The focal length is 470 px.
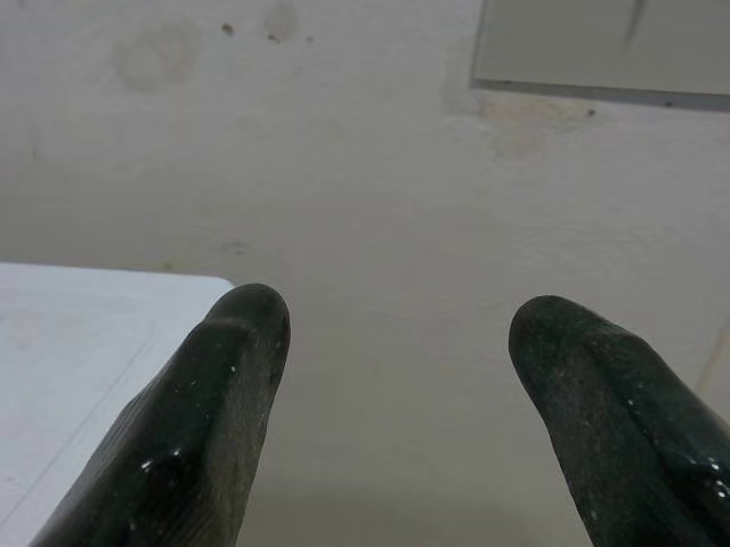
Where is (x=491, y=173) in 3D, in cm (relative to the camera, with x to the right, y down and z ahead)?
(9.2, -7.5, 35.5)

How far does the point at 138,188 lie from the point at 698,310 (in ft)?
1.63

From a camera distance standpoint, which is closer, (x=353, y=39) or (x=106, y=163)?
(x=353, y=39)

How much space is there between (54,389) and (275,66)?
24.9 centimetres

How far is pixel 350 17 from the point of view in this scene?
0.31m

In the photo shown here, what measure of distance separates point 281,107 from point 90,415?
24.0 centimetres

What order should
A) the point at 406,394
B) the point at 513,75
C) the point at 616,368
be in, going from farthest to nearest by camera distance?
1. the point at 406,394
2. the point at 513,75
3. the point at 616,368

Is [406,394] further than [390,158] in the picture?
Yes

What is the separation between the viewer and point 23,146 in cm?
38.3

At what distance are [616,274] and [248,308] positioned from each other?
0.38 meters

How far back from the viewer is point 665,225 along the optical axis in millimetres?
366

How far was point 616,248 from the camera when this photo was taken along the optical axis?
0.38 m

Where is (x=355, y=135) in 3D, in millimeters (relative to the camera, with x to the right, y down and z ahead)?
(-11, -104, 351)

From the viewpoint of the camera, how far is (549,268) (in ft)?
1.29

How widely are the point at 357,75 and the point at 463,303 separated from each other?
21.2 cm

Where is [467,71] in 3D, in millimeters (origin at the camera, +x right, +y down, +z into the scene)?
(67, -139, 319)

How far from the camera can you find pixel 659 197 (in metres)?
0.35

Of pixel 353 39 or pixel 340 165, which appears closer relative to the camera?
pixel 353 39

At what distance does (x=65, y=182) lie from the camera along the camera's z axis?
1.302ft

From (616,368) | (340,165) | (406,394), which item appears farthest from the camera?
(406,394)

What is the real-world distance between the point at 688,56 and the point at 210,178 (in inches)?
13.86

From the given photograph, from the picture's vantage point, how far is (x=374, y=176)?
366 millimetres

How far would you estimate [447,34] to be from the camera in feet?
1.01
